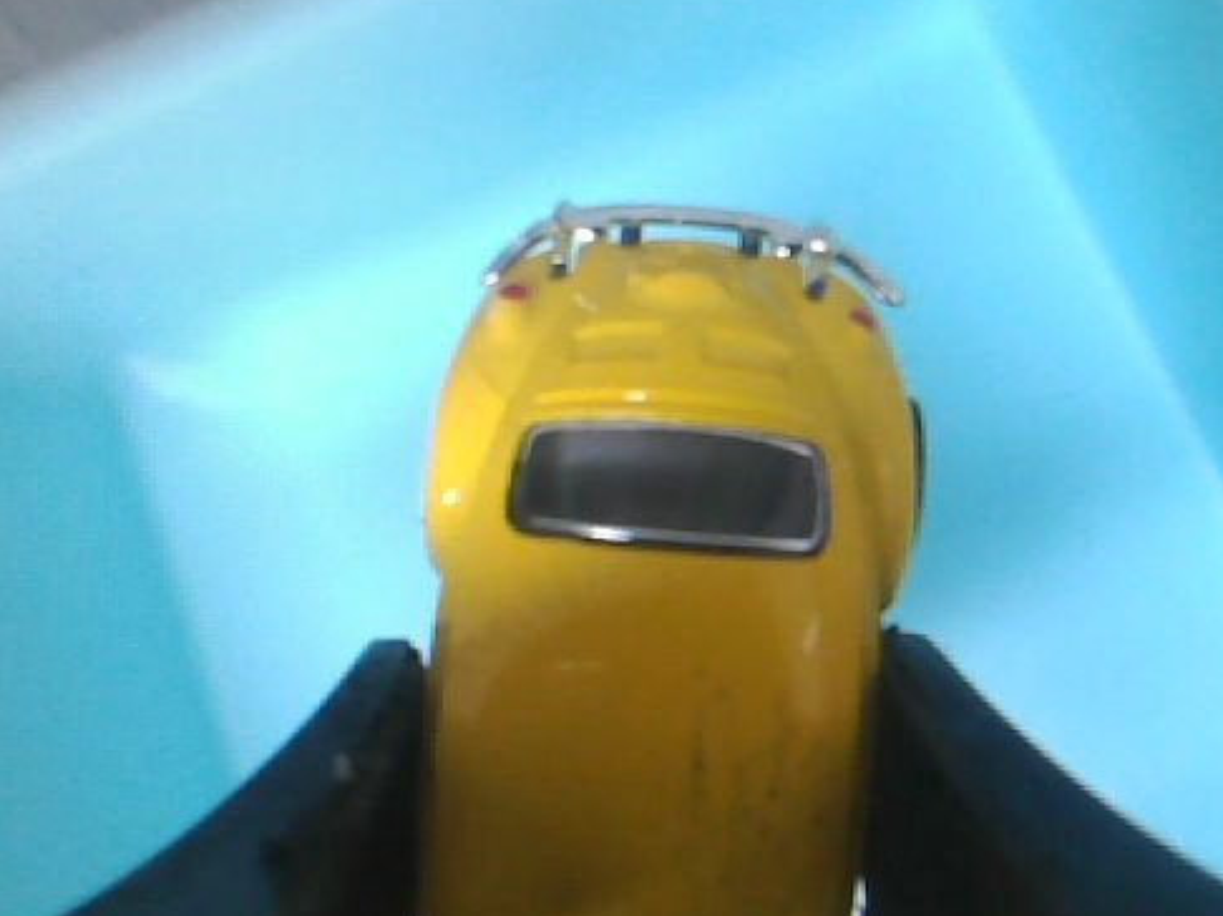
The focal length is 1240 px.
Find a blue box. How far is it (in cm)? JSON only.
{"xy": [1173, 386], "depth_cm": 25.0}
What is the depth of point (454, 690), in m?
0.10
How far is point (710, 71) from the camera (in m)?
0.27
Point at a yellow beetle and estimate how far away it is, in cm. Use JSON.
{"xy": [658, 642], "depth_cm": 9.9}
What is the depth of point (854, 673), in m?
0.10
